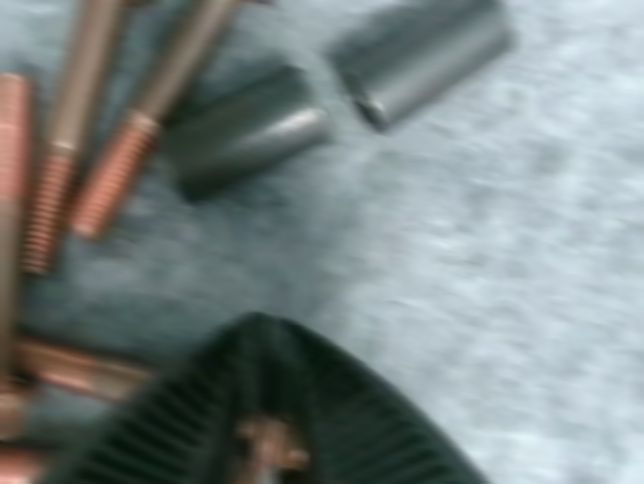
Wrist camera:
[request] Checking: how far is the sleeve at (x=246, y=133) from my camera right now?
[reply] Around 12.0 cm
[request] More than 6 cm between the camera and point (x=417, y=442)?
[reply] Yes
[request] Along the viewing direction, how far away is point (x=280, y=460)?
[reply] Around 11.9 cm
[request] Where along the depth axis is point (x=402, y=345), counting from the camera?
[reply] Around 13.0 cm
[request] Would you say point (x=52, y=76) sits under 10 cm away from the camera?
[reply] No
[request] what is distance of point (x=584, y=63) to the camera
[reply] Around 13.2 cm
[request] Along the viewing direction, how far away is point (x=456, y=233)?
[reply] Around 13.1 cm
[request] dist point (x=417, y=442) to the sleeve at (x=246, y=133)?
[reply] Around 6.6 cm
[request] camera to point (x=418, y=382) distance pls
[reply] Around 12.9 cm
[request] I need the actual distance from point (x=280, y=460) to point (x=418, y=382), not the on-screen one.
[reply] Around 3.3 cm
